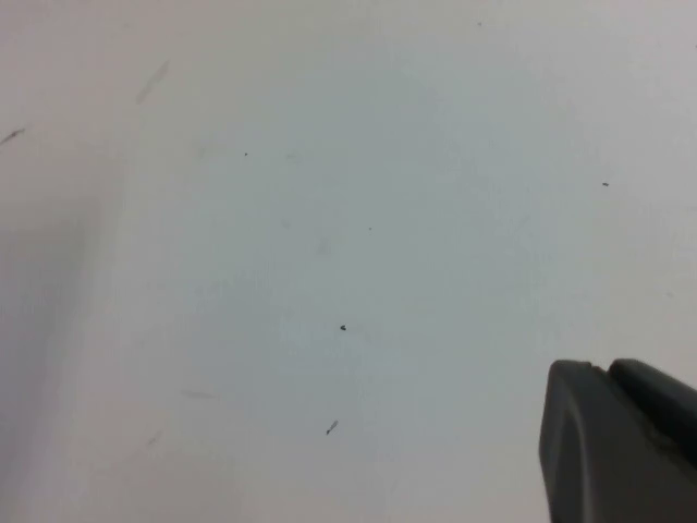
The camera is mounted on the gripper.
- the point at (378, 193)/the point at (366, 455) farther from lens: the point at (378, 193)
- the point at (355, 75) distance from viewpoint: 437 millimetres
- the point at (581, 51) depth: 436 millimetres
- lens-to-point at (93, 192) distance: 387 millimetres
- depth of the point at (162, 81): 445 millimetres
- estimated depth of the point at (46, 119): 426 millimetres
